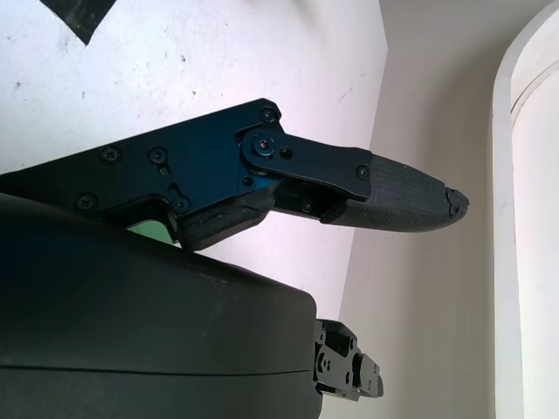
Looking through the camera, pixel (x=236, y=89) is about 0.32 meters away.
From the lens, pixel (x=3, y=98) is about 0.16 meters away.
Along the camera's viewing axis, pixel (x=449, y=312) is 0.63 meters out.
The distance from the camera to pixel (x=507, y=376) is 0.53 meters.
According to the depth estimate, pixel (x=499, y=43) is 0.87 meters from the camera.
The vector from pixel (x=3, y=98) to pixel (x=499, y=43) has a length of 1.05 meters.
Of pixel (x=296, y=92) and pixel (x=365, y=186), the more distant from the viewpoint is pixel (x=296, y=92).
